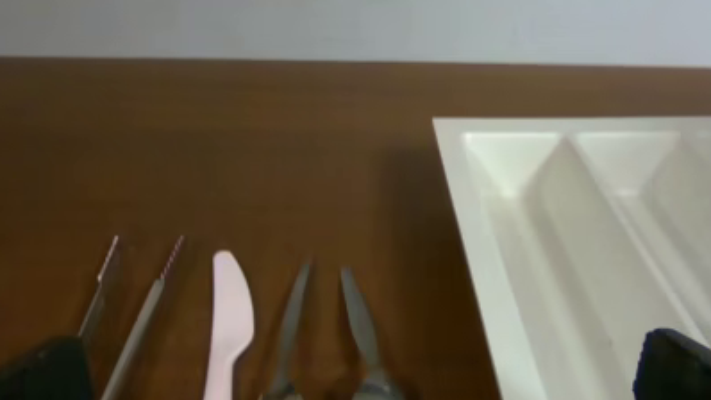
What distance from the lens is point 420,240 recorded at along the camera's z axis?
1.245 feet

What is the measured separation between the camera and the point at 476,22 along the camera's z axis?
587mm

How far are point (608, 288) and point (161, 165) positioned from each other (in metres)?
0.33

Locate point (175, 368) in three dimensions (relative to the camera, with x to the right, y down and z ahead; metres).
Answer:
(-0.090, 0.084, 0.299)

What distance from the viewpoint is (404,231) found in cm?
38.6

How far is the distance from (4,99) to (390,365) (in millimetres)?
455

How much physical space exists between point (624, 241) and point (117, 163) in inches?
14.27

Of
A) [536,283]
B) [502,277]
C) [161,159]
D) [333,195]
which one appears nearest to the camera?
[502,277]

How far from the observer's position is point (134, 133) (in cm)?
49.1

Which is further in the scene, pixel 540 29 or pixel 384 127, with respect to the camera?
pixel 540 29

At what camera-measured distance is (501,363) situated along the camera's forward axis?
9.54 inches

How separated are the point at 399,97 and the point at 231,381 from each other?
1.085 ft

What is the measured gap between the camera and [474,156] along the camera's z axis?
1.305ft

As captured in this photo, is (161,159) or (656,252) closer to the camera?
(656,252)

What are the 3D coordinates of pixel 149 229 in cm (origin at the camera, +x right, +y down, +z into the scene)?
(-13.6, 1.9, 38.8)

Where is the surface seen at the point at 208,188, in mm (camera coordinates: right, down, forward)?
(-107, -9, 426)

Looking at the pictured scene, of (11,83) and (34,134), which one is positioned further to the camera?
(11,83)

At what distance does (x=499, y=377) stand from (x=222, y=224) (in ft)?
0.73

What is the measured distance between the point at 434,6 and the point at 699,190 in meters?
0.32

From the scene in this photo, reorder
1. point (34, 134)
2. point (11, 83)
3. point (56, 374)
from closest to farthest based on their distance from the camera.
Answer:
point (56, 374)
point (34, 134)
point (11, 83)

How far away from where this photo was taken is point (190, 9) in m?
0.59

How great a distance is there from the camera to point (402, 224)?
393mm

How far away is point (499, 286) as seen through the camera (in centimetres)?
28.0
